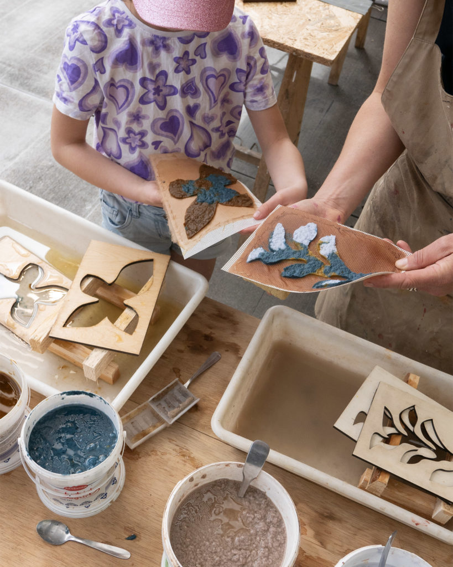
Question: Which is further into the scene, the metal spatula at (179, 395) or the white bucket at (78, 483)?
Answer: The metal spatula

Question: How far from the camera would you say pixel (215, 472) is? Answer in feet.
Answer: 4 feet

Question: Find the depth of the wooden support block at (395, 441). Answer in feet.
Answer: 4 feet

